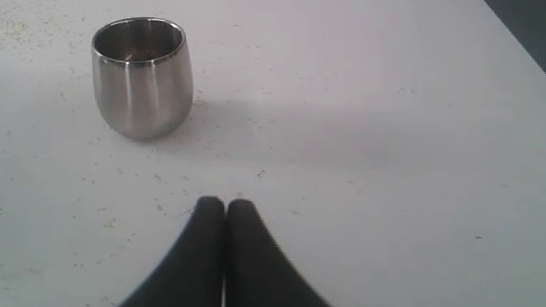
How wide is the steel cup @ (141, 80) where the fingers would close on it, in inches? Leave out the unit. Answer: 2.9
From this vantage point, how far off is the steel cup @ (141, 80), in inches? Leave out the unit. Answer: 13.8
